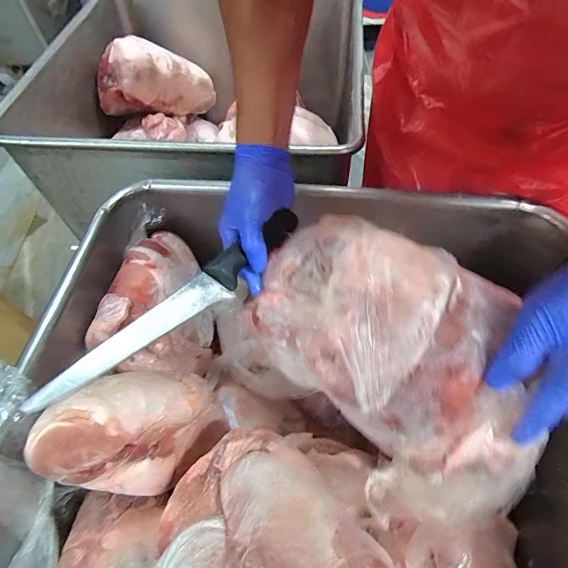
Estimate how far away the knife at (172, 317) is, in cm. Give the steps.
Edges: (29, 414), (294, 214)
True span parallel to the image plane ≈ 33.5 cm
Span in the image = √((294 − 29)² + (414 − 214)²) = 332 px
Focal length ≈ 360 px
Depth = focal length × true span ÷ span in the image = 360 × 33.5 ÷ 332 = 36.3 cm
